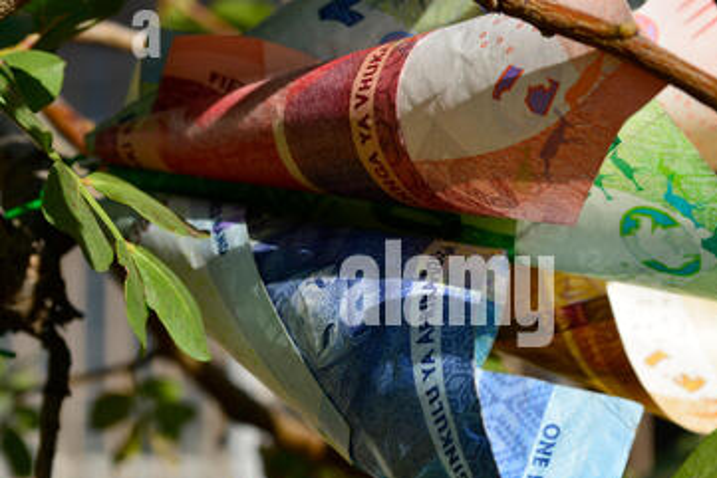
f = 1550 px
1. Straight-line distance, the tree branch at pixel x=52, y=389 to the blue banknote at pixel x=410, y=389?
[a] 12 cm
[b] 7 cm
a
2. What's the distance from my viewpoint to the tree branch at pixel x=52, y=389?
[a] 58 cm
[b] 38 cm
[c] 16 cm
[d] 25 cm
b
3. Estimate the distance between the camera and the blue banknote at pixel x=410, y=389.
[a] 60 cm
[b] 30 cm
b
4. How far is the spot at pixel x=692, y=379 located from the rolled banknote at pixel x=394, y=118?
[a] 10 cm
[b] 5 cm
a
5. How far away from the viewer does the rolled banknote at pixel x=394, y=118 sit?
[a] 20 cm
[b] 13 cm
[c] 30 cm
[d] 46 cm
c
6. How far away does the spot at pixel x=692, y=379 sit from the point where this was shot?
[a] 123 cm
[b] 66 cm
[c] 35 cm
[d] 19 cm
c
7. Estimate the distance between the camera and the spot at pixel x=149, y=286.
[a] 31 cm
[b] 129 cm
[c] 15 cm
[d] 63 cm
a
